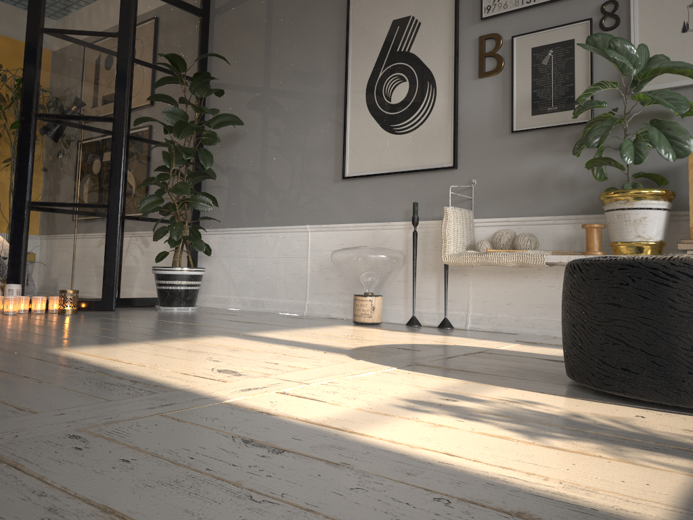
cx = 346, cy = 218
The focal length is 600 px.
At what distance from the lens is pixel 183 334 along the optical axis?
2590mm

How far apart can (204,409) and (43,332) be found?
1.66m

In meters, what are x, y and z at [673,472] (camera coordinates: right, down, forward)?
(0.49, 0.38, 0.89)

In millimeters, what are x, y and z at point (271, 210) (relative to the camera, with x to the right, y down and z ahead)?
(-534, -58, 4275)

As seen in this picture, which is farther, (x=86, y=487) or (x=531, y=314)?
(x=531, y=314)

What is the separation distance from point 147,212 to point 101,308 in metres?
0.70

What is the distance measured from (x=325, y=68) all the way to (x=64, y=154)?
1766 millimetres

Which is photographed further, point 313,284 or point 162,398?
point 313,284

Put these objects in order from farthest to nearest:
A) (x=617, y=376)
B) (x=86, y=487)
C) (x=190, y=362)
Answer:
1. (x=190, y=362)
2. (x=617, y=376)
3. (x=86, y=487)

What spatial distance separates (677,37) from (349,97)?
6.20 feet

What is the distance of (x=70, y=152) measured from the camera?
3751mm

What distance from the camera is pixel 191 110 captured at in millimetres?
4748

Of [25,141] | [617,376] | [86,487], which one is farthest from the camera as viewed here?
[25,141]

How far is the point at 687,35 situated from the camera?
2701 mm

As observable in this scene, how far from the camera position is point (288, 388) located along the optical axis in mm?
1449

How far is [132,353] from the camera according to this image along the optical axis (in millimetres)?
1983

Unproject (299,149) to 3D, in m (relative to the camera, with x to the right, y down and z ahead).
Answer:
(-0.33, -0.48, 4.16)

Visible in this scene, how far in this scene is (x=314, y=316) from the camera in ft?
12.8

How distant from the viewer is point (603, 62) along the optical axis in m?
2.94

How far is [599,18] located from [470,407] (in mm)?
2399

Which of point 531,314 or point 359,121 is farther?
point 359,121

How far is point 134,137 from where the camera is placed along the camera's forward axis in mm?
4335

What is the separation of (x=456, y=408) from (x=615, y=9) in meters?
2.42
